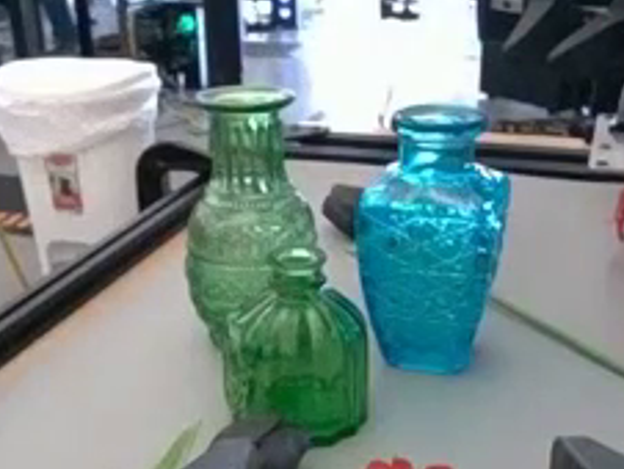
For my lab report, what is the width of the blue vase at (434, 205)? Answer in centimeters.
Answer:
Looks like 7.0 cm.
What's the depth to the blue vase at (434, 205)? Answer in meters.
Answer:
About 0.420 m.
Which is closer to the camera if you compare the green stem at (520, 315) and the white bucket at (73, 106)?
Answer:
The green stem is closer.
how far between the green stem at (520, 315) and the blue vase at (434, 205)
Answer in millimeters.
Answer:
Close to 125 mm.
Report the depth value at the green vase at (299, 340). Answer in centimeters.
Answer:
Roughly 39.4 cm.
